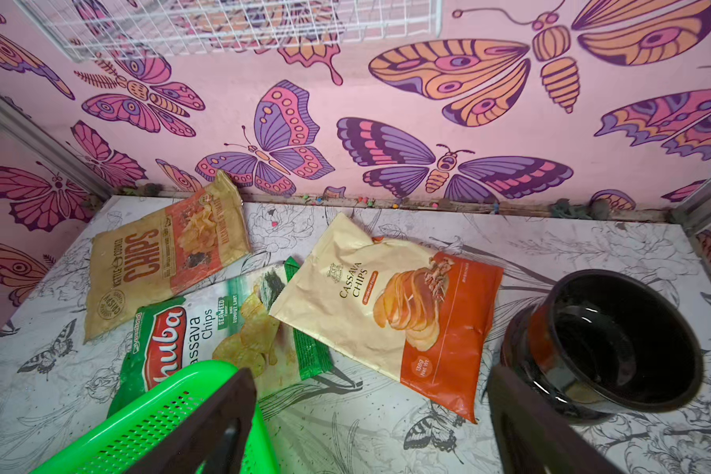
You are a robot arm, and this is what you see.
The remaining forward travel before the fingers are even with the black ribbed cylinder is 11 centimeters.
In this image, the depth of the cream-and-orange bag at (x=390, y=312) is roughly 38 centimeters.
Aligning the TCP with the black ribbed cylinder requires a shift to the right.
